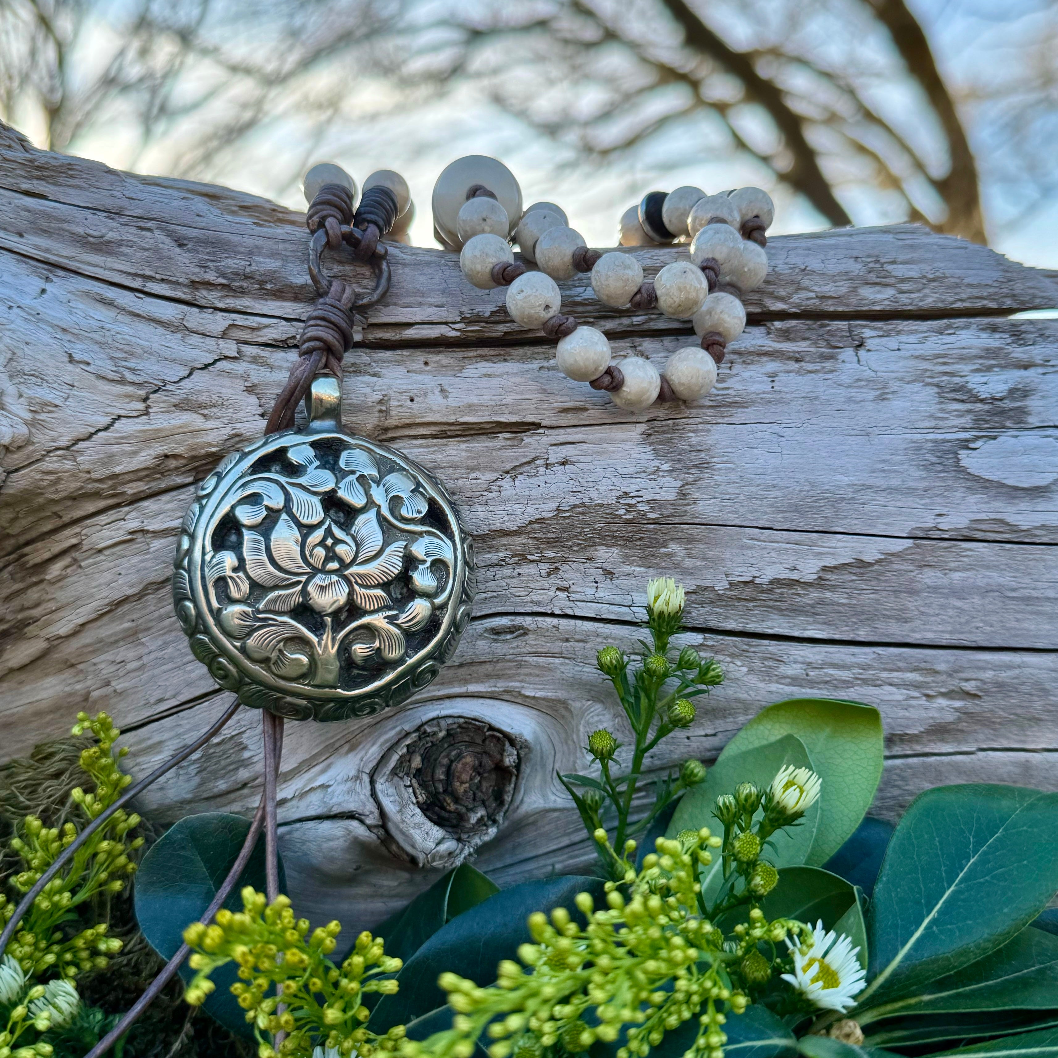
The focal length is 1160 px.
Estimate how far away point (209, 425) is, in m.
0.191
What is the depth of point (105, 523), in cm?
18.8
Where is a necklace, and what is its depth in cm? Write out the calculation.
Position in the image: (325, 520)
Edge pixels: (312, 715), (350, 178)
Apparent span = sqrt((350 - 312)^2 + (715 - 178)^2) = 538 px
Actual span: about 8.2 cm
Depth = focal length * actual span / apparent span = 1160 * 8.2 / 538 = 17.7 cm
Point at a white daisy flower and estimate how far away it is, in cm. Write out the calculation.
Position in the image: (826, 969)
Edge pixels: (808, 939), (849, 1007)
Apparent span = sqrt((849 - 808)^2 + (1007 - 939)^2) = 79 px
Actual span: about 1.0 cm
Depth = focal length * actual span / apparent span = 1160 * 1.0 / 79 = 14.7 cm
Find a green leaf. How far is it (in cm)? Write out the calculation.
Position in the image: (477, 945)
Edge pixels: (369, 1023), (581, 875)
Apparent span = sqrt((581 - 369)^2 + (1023 - 875)^2) = 259 px
Actual span: about 3.5 cm
Depth = focal length * actual span / apparent span = 1160 * 3.5 / 259 = 15.7 cm
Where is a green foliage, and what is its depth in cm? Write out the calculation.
Position in the image: (648, 721)
Edge pixels: (605, 874), (681, 588)
Apparent span = sqrt((681 - 605)^2 + (874 - 588)^2) = 296 px
Actual span: about 4.5 cm
Depth = focal length * actual span / apparent span = 1160 * 4.5 / 296 = 17.6 cm
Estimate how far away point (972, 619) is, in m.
0.193
